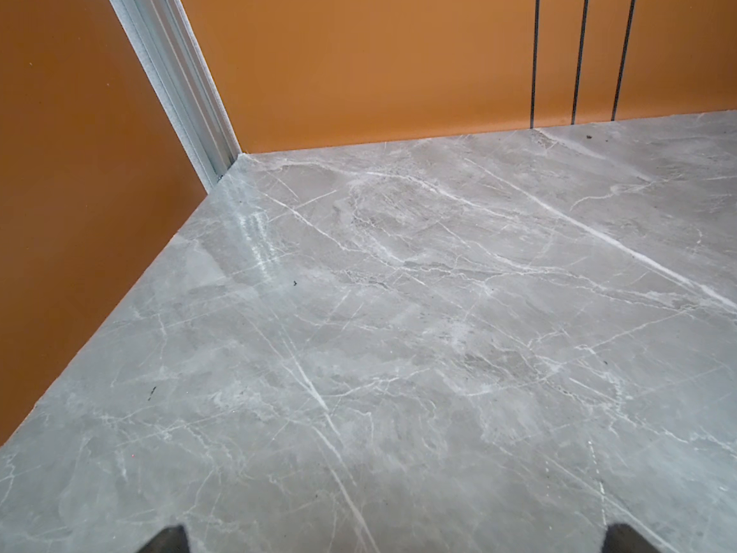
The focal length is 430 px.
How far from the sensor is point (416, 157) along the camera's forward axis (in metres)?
0.395

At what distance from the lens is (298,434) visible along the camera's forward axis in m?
0.210

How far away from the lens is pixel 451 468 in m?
0.179

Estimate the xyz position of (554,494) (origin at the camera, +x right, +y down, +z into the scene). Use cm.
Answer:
(7.5, 8.2, 16.2)

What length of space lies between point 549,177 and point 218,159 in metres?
0.352

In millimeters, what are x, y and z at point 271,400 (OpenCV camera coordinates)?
(-51, 62, 229)

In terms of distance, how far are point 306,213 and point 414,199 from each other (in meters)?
0.090

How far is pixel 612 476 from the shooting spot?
6.33 inches

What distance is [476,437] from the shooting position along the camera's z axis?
0.613 ft

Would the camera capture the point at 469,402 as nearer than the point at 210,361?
Yes

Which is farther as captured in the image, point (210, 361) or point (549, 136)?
point (549, 136)

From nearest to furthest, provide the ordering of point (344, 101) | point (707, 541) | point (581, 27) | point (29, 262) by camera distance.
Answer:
1. point (707, 541)
2. point (29, 262)
3. point (581, 27)
4. point (344, 101)

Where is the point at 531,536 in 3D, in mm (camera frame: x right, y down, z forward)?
(62, 93, 153)

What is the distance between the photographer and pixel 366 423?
0.674 ft

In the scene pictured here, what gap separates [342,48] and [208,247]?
21.8cm

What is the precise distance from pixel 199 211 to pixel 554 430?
34.5 centimetres

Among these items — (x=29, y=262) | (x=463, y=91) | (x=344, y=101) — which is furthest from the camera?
(x=344, y=101)

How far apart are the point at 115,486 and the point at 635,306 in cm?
27.9

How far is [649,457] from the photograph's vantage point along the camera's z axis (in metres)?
0.162

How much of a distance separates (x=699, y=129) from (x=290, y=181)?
0.346 metres

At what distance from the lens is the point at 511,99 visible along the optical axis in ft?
1.344

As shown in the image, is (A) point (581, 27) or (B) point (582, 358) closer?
(B) point (582, 358)

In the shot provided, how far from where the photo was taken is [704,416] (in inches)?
6.66
